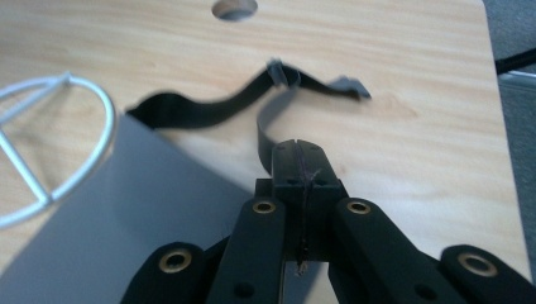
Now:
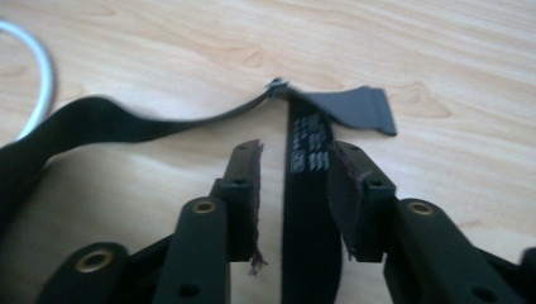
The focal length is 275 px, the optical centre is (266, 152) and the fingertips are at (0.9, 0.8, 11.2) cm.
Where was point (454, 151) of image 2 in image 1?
[422, 142]
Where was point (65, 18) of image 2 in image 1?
[120, 71]
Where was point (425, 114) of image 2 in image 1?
[397, 116]
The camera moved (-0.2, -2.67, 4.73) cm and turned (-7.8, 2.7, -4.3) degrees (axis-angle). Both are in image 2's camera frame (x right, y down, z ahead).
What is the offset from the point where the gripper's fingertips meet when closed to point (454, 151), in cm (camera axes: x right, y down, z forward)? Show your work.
Match in image 1: (422, 142)
Lens distortion: small
Corrected for the turn = (422, 142) rotated by (7.8, -2.7, 4.3) degrees = (409, 116)
Disparity in x = 409 - 454 = -45 px
Pixels from centre = 409 - 266 = 143 px
Depth = (focal length × move right - pixels from centre × move ahead) / disparity = (275 × (-0.2) - 143 × 4.73) / (-45) = (-55 - 676.39) / (-45) = -731.39 / (-45) = 16.3 cm
Right of the camera = (x - centre x) × depth / focal length = (454 - 266) × 16.3 / 275 = 11.1 cm
Down from the camera = (y - centre y) × depth / focal length = (151 - 152) × 16.3 / 275 = -0.1 cm
From the fingertips = (right, down, depth) - fingertips = (11.1, -0.1, 16.3) - (0.9, 0.8, 11.2) = (10.2, -0.9, 5.1) cm
Would closing now pinch that exact spot? no
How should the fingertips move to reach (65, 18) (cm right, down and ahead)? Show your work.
Match in image 1: (120, 71)
Lens distortion: small
Corrected for the turn = (120, 71) rotated by (7.8, -2.7, 4.3) degrees = (103, 13)
Disparity in x = 103 - 65 = 38 px
Pixels from centre = 103 - 266 = -163 px
Depth = (focal length × move right - pixels from centre × move ahead) / disparity = (275 × (-0.2) - (-163) × 4.73) / 38 = (-55 - (-770.99)) / 38 = 715.99 / 38 = 18.8 cm
Right of the camera ≈ -13.9 cm
Down from the camera ≈ -9.3 cm
From the fingertips = (right, down, depth) - fingertips = (-13.9, -9.3, 18.8) - (0.9, 0.8, 11.2) = (-14.8, -10.1, 7.6) cm
Would closing now pinch that exact spot? no
